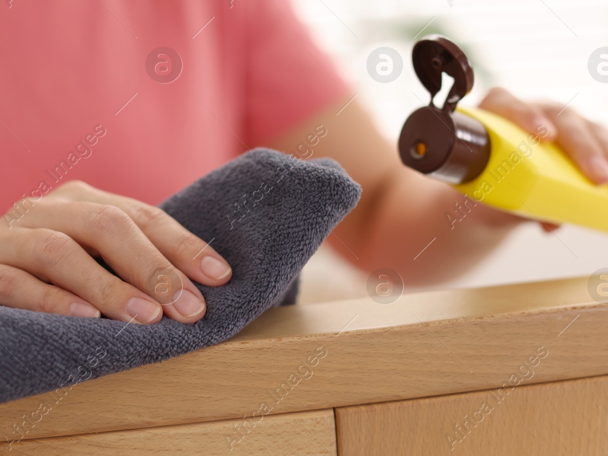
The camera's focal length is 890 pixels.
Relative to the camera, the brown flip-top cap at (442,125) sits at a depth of 44 centimeters.
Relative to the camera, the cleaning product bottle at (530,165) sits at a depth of 45 centimeters.
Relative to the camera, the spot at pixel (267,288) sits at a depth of 40 centimeters.
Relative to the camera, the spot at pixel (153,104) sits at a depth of 68 centimeters.
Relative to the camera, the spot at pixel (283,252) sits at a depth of 40 centimeters.
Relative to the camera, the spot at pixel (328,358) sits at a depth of 39 centimeters.
